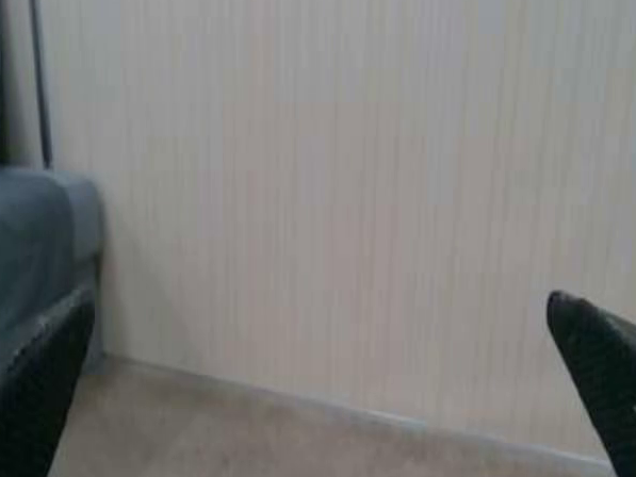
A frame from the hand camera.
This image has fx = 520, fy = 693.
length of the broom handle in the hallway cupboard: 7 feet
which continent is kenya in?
kenya is in africa.

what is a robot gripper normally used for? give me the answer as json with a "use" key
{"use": "grasping and holding objects"}

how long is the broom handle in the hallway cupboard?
the broom handle is 7 feet long.

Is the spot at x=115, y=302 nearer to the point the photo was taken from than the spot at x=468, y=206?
no

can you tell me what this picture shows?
it's a blurry view of a pale wall with faint vertical stripes above a brownish floor, with a grey padded-looking object on the left and dark gripper fingers at both sides.

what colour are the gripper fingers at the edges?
the gripper fingers are black.

